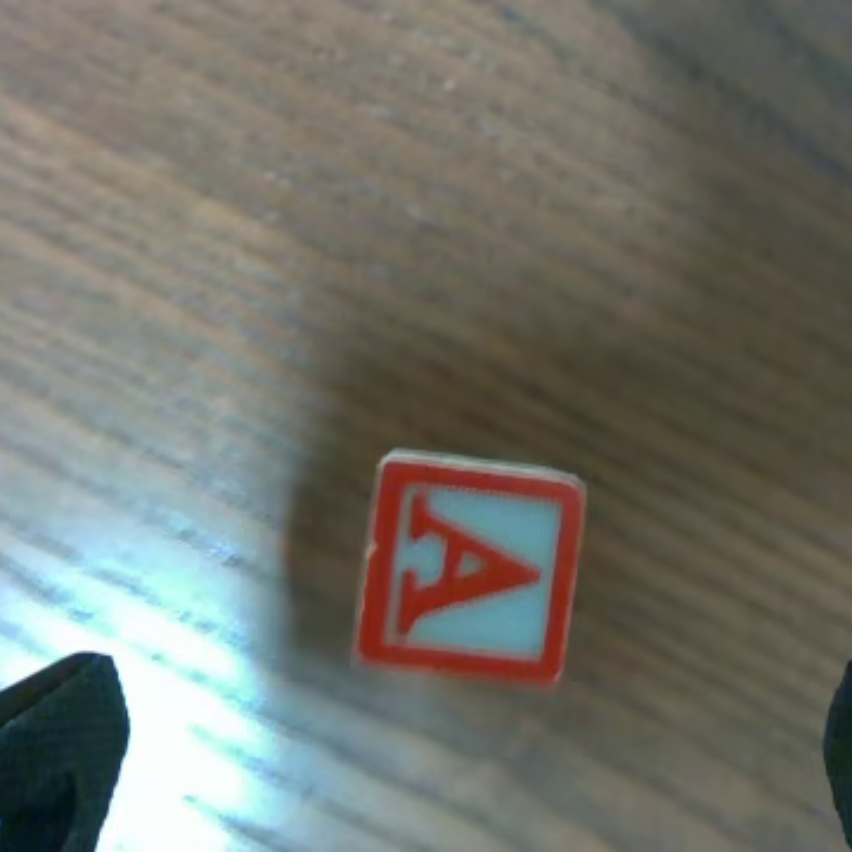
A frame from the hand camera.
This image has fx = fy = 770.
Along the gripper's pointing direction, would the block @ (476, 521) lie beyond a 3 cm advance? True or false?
False
